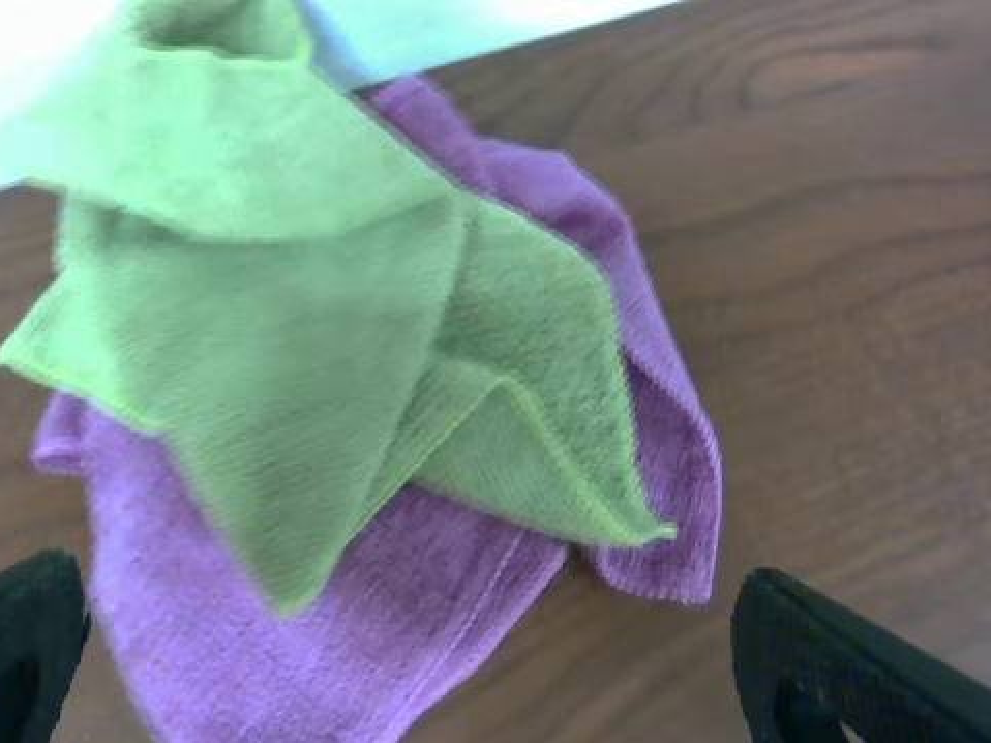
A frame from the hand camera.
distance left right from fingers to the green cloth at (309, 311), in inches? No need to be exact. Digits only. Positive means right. -1
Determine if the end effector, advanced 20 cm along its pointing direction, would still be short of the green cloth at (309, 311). nope
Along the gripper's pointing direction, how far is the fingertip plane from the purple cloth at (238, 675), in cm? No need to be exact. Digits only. 5
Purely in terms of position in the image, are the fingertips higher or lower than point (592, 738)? higher
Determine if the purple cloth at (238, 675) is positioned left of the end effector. yep
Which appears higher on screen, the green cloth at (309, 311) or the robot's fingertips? the green cloth at (309, 311)
